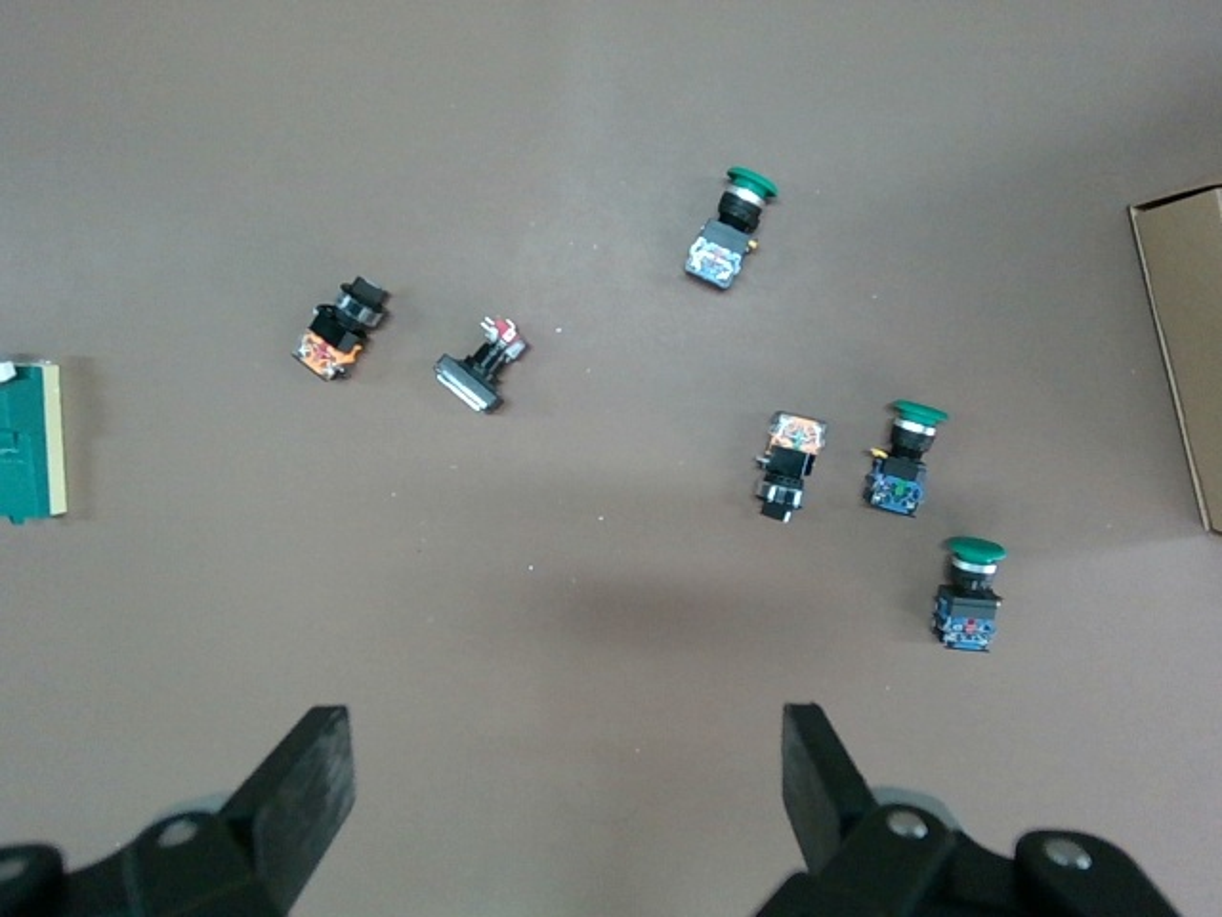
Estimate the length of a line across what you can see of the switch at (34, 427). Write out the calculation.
Physical size ~ 12.2 cm
Opposite edges: (34, 362), (34, 518)
Size in the image = 518 - 362 = 156 px
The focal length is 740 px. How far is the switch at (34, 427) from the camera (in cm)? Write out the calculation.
Depth = focal length * physical size / size in the image = 740 * 12.2 / 156 = 57.9 cm
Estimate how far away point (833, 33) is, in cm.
51.1
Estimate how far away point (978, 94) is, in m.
0.509
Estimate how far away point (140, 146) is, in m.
0.556
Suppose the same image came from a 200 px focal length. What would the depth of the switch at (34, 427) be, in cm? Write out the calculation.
Depth = focal length * physical size / size in the image = 200 * 12.2 / 156 = 15.6 cm
